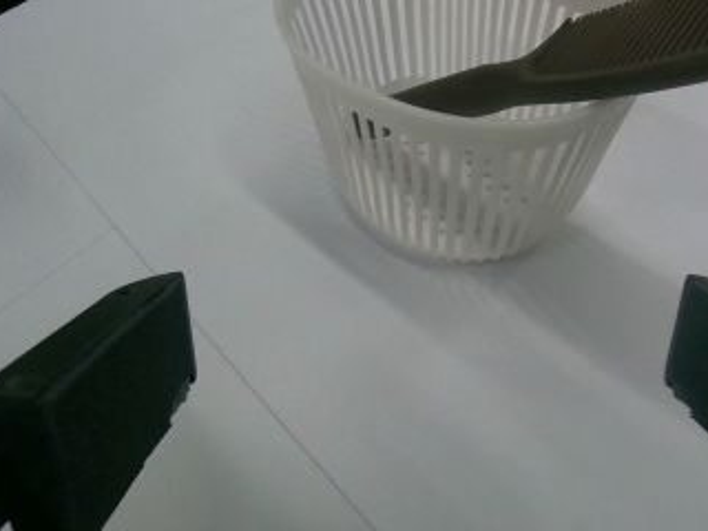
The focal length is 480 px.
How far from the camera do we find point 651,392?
0.180 m

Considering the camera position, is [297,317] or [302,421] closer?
[302,421]

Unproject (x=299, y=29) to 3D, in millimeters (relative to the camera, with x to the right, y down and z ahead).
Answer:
(-22, -97, 199)

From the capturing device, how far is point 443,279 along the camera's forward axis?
0.218 meters

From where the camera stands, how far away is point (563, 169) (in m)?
0.158

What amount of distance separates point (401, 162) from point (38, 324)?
19.3 cm

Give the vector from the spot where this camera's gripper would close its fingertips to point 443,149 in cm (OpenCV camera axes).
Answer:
(1.3, -4.4, 4.2)

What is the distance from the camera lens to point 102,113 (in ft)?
1.011

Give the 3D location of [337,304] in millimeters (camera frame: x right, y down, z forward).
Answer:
(-7, 18, 220)

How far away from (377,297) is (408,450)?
0.067m

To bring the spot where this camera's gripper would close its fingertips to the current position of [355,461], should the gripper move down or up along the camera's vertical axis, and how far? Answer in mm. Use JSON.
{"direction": "down", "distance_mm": 69}

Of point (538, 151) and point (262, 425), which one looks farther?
point (262, 425)

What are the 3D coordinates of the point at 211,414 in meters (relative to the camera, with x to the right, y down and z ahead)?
(-0.059, 0.062, 0.204)

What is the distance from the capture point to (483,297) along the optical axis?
210 millimetres

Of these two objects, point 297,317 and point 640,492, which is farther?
point 297,317

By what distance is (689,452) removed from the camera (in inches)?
6.62

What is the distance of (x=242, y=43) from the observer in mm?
324

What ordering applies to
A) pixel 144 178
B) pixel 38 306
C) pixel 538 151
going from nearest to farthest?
1. pixel 538 151
2. pixel 38 306
3. pixel 144 178

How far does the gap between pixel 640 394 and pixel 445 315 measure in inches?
3.24

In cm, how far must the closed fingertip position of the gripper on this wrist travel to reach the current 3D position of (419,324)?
10.0

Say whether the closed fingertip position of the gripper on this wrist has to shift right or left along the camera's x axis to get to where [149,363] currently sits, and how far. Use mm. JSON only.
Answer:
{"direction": "left", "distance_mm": 48}

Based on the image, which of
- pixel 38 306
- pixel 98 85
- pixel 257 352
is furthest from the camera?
pixel 98 85

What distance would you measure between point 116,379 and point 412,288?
0.161m

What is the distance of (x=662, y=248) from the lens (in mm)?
208

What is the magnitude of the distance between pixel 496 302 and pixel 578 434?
0.062m

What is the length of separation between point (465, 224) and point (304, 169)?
0.110m

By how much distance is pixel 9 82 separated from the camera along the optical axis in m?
0.335
